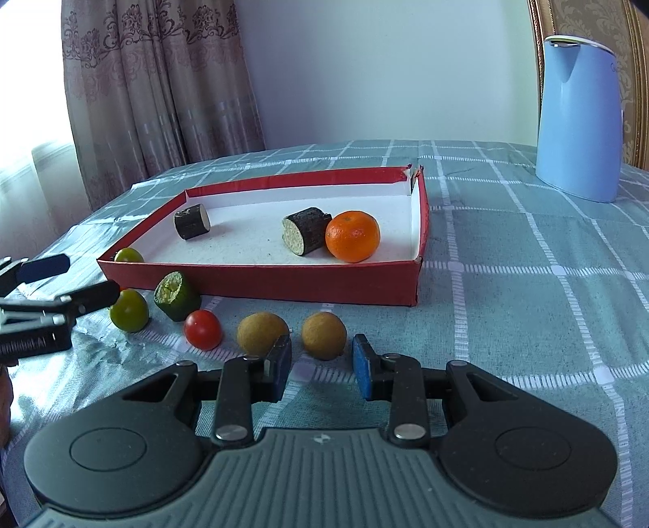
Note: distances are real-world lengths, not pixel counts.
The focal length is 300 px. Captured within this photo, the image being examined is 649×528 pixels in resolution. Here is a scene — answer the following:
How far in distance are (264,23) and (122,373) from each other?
145.4 cm

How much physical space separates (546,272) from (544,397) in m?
0.118

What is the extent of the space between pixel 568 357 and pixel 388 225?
0.653ft

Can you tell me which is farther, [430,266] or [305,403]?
[430,266]

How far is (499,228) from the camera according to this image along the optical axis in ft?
0.831

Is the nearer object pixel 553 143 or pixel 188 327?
pixel 188 327

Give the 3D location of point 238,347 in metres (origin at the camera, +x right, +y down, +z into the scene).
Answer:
(-0.054, 0.049, 0.185)

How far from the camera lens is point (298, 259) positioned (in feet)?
0.855

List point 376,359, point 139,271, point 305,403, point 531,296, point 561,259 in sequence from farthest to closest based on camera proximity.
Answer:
point 139,271, point 561,259, point 531,296, point 305,403, point 376,359

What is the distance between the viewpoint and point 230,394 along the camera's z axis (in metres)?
0.072

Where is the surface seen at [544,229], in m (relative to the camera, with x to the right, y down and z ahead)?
(0.221, -0.041, 0.239)

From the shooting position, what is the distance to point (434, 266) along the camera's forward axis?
223 millimetres

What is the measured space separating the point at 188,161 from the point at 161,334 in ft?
3.641

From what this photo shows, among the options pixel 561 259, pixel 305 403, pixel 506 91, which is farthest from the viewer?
pixel 506 91

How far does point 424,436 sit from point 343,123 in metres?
1.275

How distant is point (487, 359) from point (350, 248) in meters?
0.128

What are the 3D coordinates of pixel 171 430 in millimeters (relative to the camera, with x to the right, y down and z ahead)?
(-32, 34, 53)

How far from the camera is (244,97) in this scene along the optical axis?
126.3cm

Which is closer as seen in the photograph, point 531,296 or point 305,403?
point 305,403

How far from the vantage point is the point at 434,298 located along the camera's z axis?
19.4 centimetres

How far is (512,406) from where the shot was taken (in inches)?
2.28

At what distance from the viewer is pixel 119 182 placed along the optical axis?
914mm

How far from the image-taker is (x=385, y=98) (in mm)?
1002
